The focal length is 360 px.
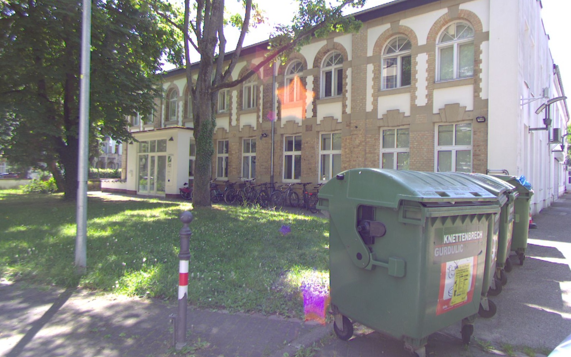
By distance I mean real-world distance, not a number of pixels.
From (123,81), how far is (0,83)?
4101 mm

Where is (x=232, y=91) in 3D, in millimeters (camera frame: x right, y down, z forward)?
(-2917, -4530, 19582)

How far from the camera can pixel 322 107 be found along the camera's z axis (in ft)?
52.3

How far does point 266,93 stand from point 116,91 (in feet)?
22.6

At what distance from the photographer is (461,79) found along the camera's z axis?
486 inches

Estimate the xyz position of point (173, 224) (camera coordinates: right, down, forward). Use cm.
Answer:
(-264, 103, 852)

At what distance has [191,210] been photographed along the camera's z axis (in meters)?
11.1

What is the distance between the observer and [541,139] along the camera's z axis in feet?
50.5

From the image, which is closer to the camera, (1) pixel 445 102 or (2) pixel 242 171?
(1) pixel 445 102

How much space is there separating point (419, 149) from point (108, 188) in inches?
820

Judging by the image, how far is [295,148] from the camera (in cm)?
1723

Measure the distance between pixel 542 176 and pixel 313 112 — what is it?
11513 millimetres

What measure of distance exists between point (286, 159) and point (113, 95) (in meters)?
8.10

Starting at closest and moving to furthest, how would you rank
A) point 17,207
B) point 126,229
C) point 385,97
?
point 126,229
point 17,207
point 385,97

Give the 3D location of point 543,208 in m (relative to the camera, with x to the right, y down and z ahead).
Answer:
(12.19, 1.34, 17.53)

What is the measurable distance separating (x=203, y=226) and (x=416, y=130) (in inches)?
349

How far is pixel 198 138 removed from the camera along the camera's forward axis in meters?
12.1

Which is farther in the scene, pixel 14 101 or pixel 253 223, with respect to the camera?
pixel 14 101

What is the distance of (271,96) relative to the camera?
58.0 ft

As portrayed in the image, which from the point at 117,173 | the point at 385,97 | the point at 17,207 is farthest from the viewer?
the point at 117,173

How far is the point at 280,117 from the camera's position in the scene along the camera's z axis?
17.4 m

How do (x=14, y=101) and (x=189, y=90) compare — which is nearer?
(x=189, y=90)

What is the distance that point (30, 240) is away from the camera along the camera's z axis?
621cm
